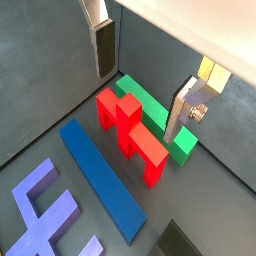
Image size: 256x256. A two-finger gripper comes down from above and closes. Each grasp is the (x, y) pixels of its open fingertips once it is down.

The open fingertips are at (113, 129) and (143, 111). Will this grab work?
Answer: Yes

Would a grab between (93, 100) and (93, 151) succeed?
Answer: No

